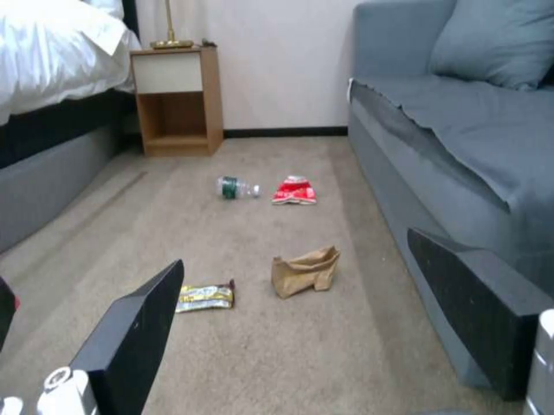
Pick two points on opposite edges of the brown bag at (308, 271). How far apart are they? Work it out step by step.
Real size ≈ 16.4 cm
Endpoints: (271, 279), (335, 267)
Size in pixels = √((335 − 271)² + (279 − 267)²) = 65 px
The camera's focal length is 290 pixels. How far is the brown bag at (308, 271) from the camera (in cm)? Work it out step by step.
Distance from the camera = focal length × real size / size in pixels = 290 × 16.4 / 65 = 73.2 cm
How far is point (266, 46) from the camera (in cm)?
171.3
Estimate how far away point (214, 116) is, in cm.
167.1
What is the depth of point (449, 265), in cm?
10.3
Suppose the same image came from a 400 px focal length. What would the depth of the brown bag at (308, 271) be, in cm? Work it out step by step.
Distance from the camera = focal length × real size / size in pixels = 400 × 16.4 / 65 = 100.9 cm
